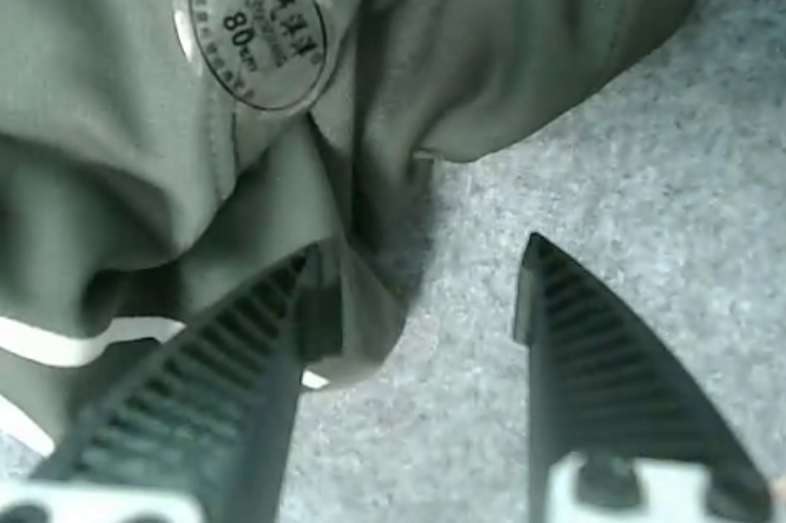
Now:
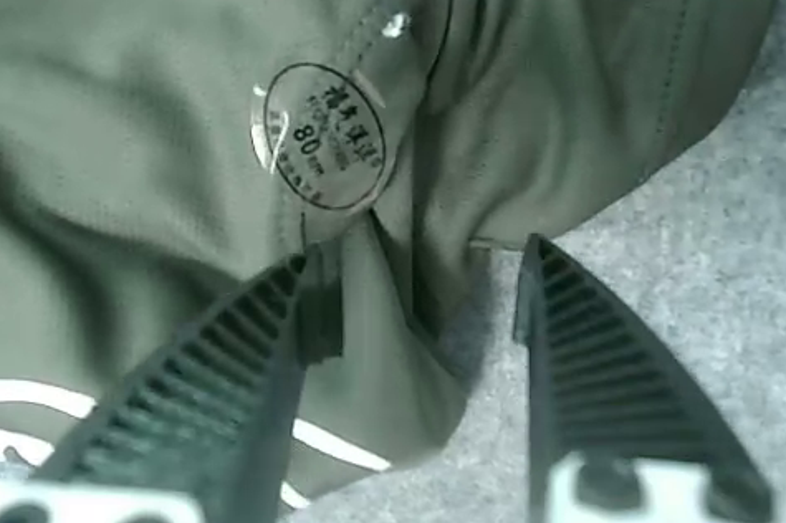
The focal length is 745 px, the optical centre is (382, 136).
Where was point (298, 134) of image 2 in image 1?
[228, 23]
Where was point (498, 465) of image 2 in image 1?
[435, 383]
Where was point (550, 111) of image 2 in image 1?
[503, 13]
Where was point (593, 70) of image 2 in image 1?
out of view
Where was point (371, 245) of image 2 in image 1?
[309, 153]
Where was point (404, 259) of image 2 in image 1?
[344, 169]
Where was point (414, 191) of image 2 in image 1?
[356, 93]
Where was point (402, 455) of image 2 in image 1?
[338, 374]
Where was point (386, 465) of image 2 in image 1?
[321, 383]
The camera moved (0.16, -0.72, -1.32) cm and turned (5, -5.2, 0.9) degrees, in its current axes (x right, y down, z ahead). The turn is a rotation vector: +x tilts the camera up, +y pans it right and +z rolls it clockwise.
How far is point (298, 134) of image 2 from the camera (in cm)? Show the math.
Match in image 1: (228, 23)
Lens distortion: small
Corrected for the turn = (228, 23) rotated by (-5, 5.2, -0.9) degrees = (297, 92)
Shift in y = 92 - 134 = -42 px
Pixels from centre = 92 - 136 = -44 px
Depth = (focal length · move down - pixels from centre · move ahead) / shift = (745 · (-0.72) - (-44) · (-1.32)) / (-42) = (-536.4 - 58.08) / (-42) = -594.48 / (-42) = 14.2 cm
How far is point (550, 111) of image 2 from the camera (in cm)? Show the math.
Match in image 1: (503, 13)
Lens distortion: small
Corrected for the turn = (503, 13) rotated by (-5, 5.2, -0.9) degrees = (571, 75)
Shift in y = 75 - 111 = -36 px
Pixels from centre = 75 - 136 = -61 px
Depth = (focal length · move down - pixels from centre · move ahead) / shift = (745 · (-0.72) - (-61) · (-1.32)) / (-36) = (-536.4 - 80.52) / (-36) = -616.92 / (-36) = 17.1 cm
